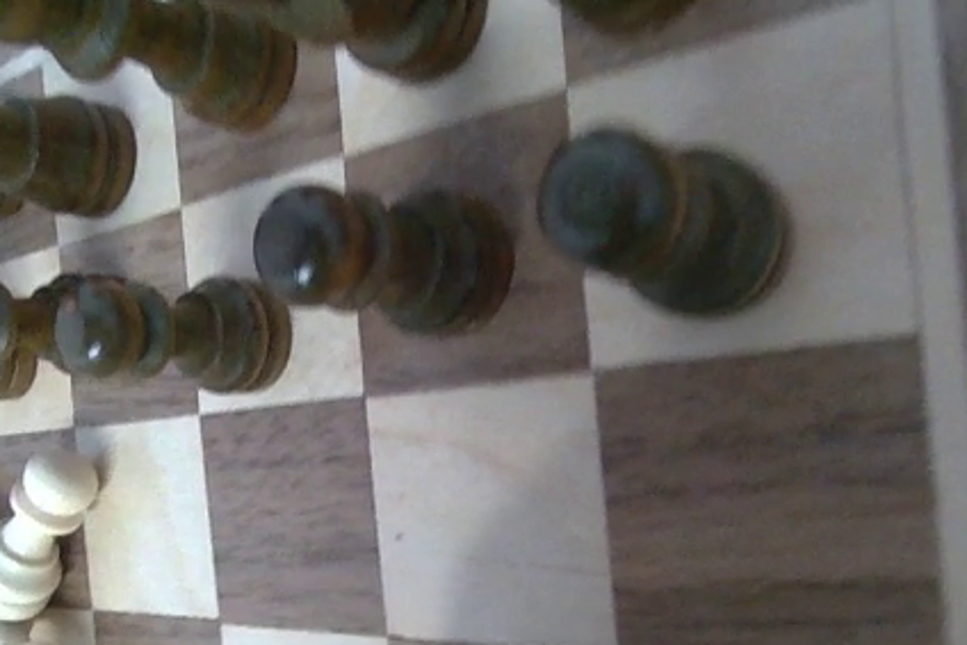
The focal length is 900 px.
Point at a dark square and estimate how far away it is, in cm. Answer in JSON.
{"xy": [769, 502], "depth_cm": 8.4}
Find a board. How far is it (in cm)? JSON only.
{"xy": [639, 511], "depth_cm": 9.1}
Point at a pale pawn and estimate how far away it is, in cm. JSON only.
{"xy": [10, 570], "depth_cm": 13.7}
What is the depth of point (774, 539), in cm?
8.4
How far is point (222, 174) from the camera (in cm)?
12.2
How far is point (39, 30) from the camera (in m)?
0.09
